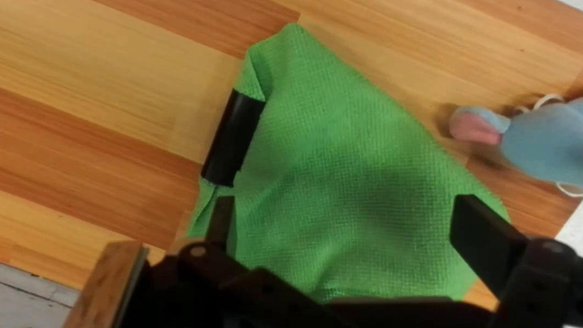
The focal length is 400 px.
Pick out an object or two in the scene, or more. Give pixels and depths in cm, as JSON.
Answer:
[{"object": "black strip", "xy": [233, 139], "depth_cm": 20.9}]

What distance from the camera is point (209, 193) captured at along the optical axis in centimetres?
21.9

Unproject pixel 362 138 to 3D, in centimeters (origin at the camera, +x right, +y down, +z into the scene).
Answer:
(3.6, -1.3, 20.3)

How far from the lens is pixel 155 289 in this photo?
0.107 meters

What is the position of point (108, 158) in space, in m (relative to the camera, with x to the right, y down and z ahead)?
(-0.116, -0.003, 0.250)

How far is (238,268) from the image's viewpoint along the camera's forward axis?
104 millimetres

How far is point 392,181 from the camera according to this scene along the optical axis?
203 millimetres

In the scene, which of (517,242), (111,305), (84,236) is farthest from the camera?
(84,236)

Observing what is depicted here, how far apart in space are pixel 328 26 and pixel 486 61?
3.40 inches

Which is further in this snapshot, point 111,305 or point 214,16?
point 214,16

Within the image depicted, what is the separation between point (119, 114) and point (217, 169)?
7.8cm

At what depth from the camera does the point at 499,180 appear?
0.235 metres

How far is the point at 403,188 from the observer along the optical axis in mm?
201

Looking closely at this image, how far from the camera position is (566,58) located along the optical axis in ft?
0.703

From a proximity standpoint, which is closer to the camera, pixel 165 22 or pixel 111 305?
pixel 111 305

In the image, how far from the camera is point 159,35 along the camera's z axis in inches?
8.87

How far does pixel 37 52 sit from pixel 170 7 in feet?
0.285

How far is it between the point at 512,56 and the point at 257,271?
7.54 inches
